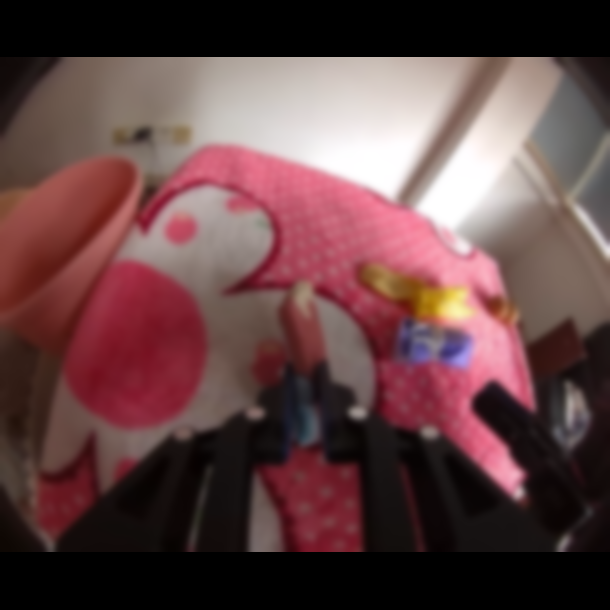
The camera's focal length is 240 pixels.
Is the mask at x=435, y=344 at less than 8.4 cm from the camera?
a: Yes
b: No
b

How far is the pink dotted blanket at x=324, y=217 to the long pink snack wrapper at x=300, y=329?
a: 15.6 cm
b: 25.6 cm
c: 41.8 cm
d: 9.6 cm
a

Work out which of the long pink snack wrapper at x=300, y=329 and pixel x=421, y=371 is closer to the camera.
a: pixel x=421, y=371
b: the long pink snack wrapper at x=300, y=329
b

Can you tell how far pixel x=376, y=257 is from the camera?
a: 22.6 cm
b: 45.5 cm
a

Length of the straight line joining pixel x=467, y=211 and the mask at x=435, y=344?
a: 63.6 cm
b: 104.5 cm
b

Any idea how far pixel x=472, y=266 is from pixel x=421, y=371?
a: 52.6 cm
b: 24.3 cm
b

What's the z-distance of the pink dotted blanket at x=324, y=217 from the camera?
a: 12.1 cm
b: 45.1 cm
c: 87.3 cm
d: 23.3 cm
d

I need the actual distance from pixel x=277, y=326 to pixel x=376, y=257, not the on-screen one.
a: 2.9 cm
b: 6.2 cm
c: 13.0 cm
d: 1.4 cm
c

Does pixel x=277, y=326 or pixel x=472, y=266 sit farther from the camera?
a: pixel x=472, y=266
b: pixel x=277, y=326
a

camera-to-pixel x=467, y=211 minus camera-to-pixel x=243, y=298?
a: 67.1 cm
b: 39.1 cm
a

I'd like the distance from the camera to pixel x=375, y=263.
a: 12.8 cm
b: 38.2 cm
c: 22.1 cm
c

